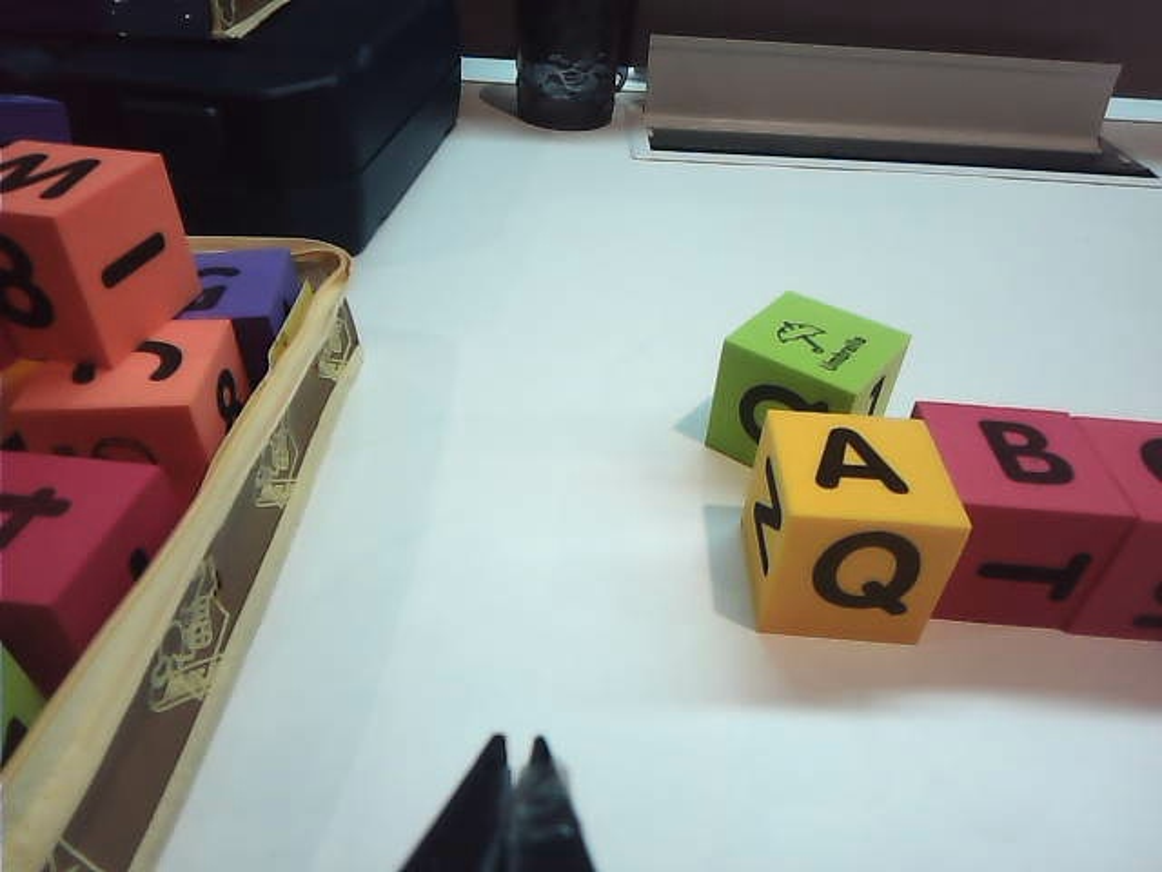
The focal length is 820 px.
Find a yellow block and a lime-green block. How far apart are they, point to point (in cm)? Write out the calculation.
Yellow block: pixel (857, 525), depth ≈ 22.9 cm
Lime-green block: pixel (805, 355), depth ≈ 29.4 cm
Difference across the image ≈ 5.4 cm
Depth difference = 29.4 - 22.9 = 6.5 cm
Distance = √(difference across the image² + depth difference²) = √(5.4² + 6.5²) = 8.5 cm
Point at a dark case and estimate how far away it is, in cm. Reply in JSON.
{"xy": [296, 128], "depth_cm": 38.3}
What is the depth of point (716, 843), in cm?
20.6
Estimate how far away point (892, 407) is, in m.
0.36
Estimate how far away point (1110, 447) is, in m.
0.26
